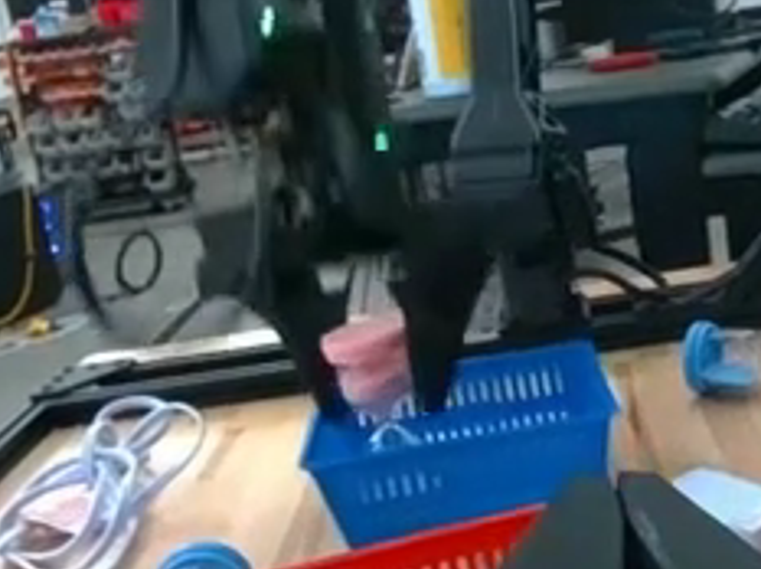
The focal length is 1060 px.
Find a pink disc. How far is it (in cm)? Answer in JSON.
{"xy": [370, 354], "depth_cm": 54.2}
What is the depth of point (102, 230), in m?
4.91
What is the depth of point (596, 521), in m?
0.09
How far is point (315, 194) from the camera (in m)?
0.49
